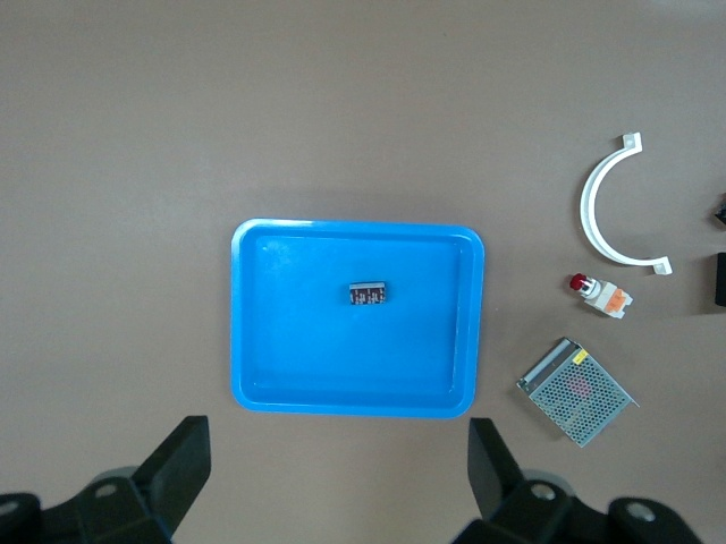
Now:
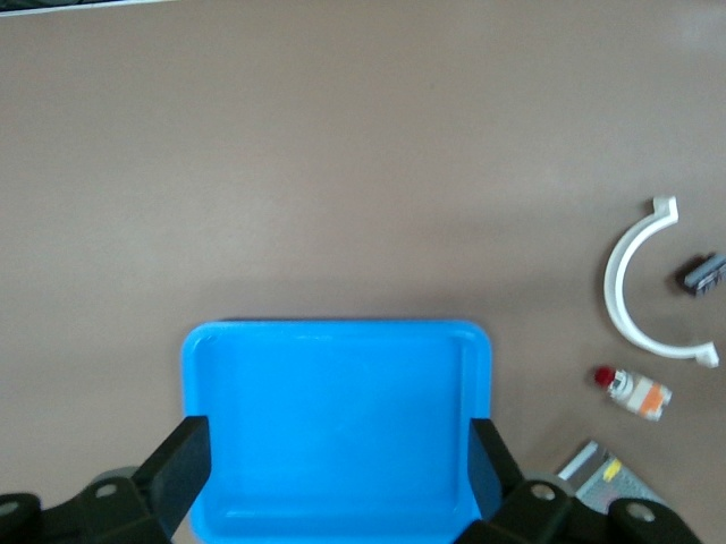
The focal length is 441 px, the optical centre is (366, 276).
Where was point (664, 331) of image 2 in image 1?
[628, 245]
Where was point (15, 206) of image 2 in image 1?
[102, 120]
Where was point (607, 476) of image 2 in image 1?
[576, 361]
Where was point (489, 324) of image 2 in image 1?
[484, 234]
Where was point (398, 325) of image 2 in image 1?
[409, 226]
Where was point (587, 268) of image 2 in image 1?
[566, 190]
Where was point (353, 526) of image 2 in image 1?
[365, 398]
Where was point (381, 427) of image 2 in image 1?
[392, 317]
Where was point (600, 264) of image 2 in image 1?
[577, 188]
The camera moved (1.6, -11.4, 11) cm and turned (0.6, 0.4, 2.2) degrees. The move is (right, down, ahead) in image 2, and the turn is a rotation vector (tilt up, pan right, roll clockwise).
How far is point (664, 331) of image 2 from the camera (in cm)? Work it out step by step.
In image 1: (628, 245)
Lens distortion: small
With the camera's turn undone = (628, 245) rotated by (-0.6, -0.4, -2.2) degrees = (622, 240)
Parallax in y = 240 − 331 = -91 px
Pixels from centre = 240 − 276 = -36 px
Depth = (focal length × move down − pixels from centre × move ahead) / parallax = (441 × (-11.4) − (-36) × 11) / (-91) = (-5027.4 − (-396)) / (-91) = -4631.4 / (-91) = 50.9 cm
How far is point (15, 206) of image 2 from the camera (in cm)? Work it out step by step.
In image 1: (102, 120)
Lens distortion: small
With the camera's turn undone = (102, 120) rotated by (-0.6, -0.4, -2.2) degrees = (93, 135)
Parallax in x = 93 − 15 = 78 px
Pixels from centre = 93 − 366 = -273 px
Depth = (focal length × move right − pixels from centre × move ahead) / parallax = (441 × 1.6 − (-273) × 11) / 78 = (705.6 − (-3003)) / 78 = 3708.6 / 78 = 47.5 cm
